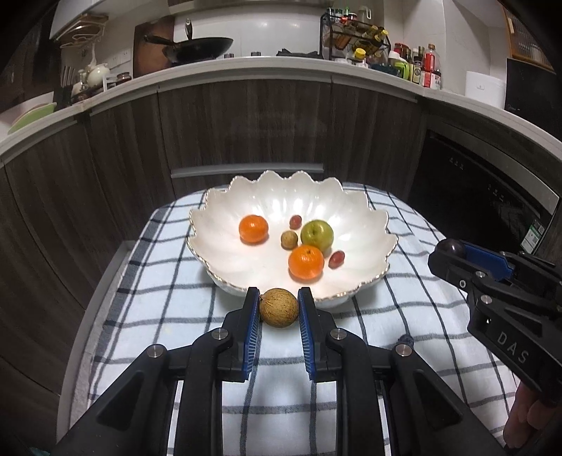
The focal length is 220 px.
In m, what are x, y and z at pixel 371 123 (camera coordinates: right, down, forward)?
(0.337, -0.419, 0.649)

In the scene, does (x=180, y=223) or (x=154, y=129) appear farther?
(x=154, y=129)

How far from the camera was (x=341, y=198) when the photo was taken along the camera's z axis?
14.52 inches

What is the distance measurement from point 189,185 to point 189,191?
28 mm

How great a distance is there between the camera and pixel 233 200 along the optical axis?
0.36 metres

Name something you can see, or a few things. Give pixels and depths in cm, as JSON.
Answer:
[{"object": "brown round fruit", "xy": [279, 308], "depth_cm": 10.0}, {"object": "checked cloth", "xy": [157, 281], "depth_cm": 26.9}]

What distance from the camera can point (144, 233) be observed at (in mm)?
336

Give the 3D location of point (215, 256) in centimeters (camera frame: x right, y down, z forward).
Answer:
(-8.3, 2.3, 27.7)

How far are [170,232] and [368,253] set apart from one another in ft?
1.08

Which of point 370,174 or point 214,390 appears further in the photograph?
point 370,174

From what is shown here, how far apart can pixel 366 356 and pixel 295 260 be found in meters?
0.21

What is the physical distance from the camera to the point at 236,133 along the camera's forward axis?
664 millimetres

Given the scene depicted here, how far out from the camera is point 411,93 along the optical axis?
1.809 feet

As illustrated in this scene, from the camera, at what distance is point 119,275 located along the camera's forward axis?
33.57 inches

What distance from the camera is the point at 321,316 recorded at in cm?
8.8

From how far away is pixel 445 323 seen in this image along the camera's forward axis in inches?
8.37

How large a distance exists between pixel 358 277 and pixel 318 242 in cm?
7.1
